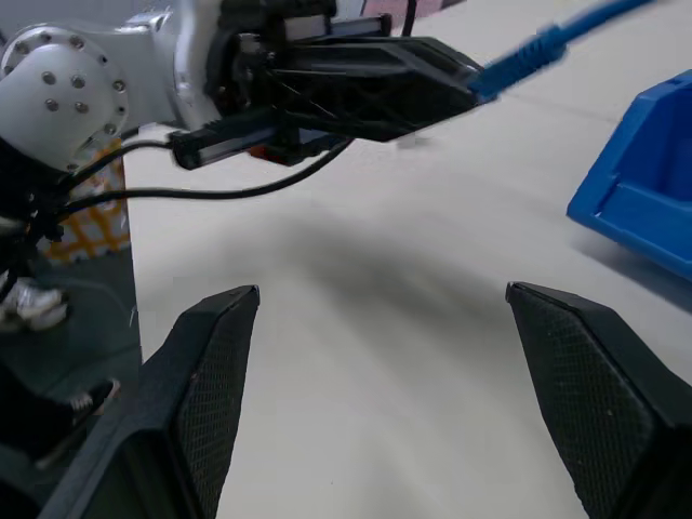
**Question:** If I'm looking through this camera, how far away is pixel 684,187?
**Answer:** 22.3 cm

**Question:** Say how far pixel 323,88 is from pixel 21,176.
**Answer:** 17.0 cm

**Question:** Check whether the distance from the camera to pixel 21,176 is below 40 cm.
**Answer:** yes

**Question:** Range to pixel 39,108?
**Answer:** 19.2 cm

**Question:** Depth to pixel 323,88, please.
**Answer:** 13.7 cm

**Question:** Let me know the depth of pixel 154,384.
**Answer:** 6.2 cm

